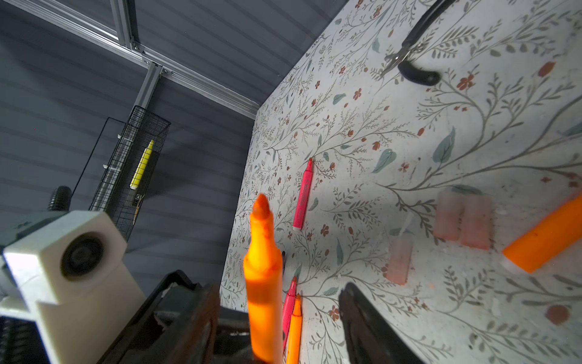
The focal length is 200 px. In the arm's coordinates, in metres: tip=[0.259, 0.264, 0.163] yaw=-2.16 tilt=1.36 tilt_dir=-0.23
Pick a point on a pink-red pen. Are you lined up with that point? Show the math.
Pink-red pen: pixel (302, 195)
Where the gripper would land if lowered vertically: (446, 316)
Error right in the image ≈ -0.135 m
Error up in the image ≈ 0.180 m
Image right, in the arm's axes = (cos(yaw), sin(yaw)) = (cos(-2.16), sin(-2.16)) = (-0.556, -0.831)
Image up, in the arm's axes = (-sin(yaw), cos(yaw)) = (0.831, -0.556)
Move = error right × image right + error up × image up = -0.135 × (-0.556, -0.831) + 0.180 × (0.831, -0.556) = (0.225, 0.012) m
Goal = tip + move = (0.259, 0.264) + (0.225, 0.012) = (0.484, 0.276) m
Distance to move = √(0.225² + 0.012²) = 0.225 m
Lined up (within 0.02 m)? 0.225 ≥ 0.02, so no
